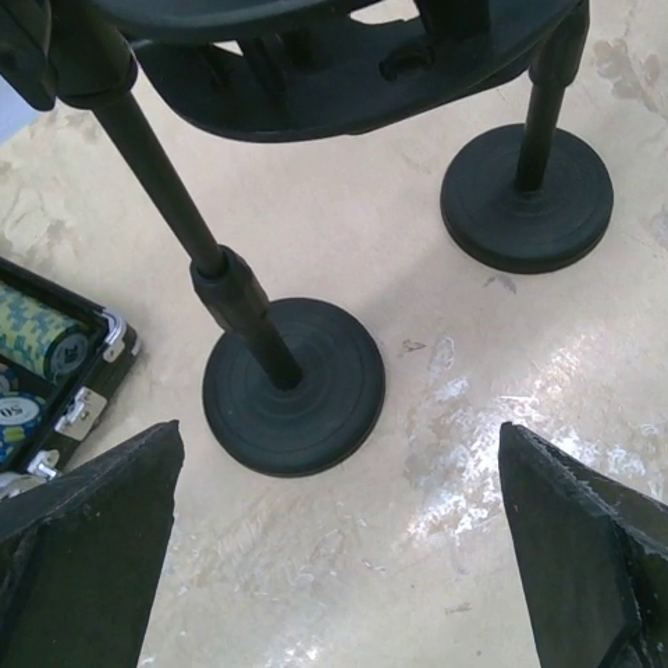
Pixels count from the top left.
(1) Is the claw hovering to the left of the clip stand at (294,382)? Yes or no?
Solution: no
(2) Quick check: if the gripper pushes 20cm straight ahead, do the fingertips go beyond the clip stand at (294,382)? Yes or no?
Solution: yes
